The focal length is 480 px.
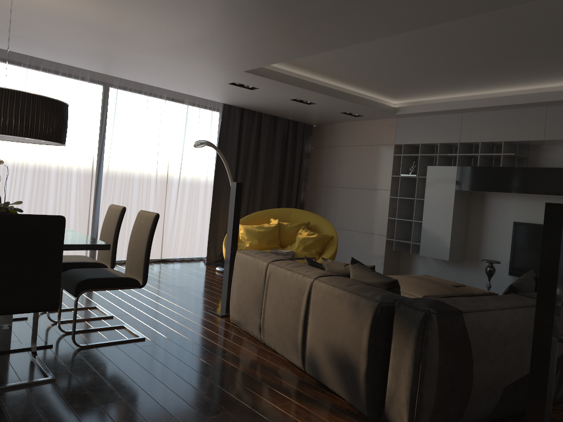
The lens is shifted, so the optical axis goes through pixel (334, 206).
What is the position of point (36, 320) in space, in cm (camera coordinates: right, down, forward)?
(-195, 75, 315)

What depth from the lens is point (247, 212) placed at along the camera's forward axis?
26.9ft

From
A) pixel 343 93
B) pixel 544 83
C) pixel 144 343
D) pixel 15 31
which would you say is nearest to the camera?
pixel 144 343

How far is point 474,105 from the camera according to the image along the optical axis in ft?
20.1

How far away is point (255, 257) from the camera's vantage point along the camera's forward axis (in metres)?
4.01

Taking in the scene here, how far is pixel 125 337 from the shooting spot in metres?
3.70

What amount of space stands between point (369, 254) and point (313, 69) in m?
3.14

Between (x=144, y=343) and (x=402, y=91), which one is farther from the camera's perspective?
(x=402, y=91)

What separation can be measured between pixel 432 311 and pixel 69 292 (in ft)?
8.42

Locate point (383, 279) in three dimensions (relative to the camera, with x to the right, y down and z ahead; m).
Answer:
(0.31, 0.46, 3.04)

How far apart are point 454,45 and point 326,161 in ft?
14.3

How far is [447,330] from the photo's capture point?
2.46 meters

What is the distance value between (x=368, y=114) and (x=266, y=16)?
12.5 feet

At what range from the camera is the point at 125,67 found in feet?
18.5

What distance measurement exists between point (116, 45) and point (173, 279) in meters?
2.85

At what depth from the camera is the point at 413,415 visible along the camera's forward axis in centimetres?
242

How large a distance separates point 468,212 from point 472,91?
1.69m

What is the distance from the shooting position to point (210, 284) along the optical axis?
236 inches

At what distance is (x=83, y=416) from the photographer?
2420mm

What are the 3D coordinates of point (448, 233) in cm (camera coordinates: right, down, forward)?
(154, 37, 655)

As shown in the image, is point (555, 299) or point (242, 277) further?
point (242, 277)

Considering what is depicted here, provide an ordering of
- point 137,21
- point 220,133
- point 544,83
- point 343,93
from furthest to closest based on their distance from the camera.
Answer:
point 220,133 > point 343,93 > point 544,83 > point 137,21

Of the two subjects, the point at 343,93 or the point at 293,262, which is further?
the point at 343,93
